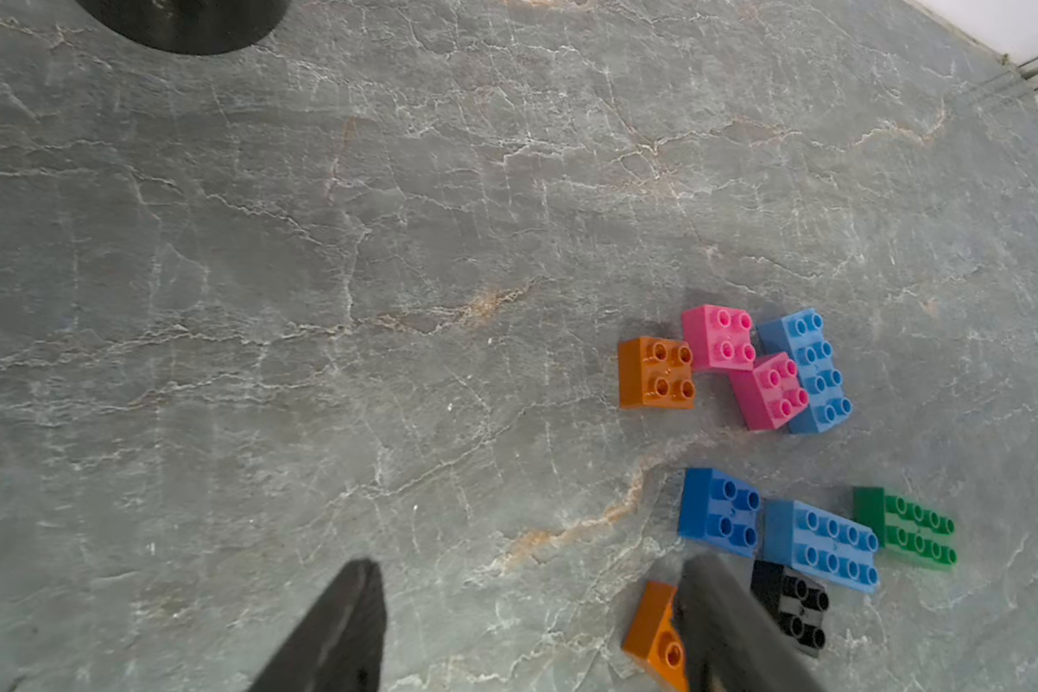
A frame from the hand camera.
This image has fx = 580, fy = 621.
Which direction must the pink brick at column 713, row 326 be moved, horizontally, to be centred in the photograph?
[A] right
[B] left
B
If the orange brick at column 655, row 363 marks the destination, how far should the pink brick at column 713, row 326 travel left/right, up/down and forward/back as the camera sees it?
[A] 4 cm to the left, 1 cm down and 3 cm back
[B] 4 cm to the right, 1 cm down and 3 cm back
A
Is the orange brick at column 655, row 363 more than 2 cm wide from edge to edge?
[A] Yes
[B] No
A
